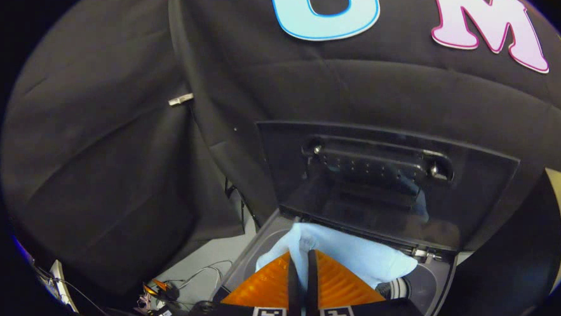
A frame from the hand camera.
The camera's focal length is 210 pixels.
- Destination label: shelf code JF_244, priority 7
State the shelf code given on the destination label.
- The shelf code is JF_244.
- What's the depth of the spot at (439, 292) in this frame?
- Estimated at 19cm.
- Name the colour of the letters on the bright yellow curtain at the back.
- The curtain is black; the letters are blue and pink.
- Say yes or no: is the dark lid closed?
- No, it's open.
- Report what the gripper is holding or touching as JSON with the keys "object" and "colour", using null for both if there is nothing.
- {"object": "cloth", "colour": "light blue"}
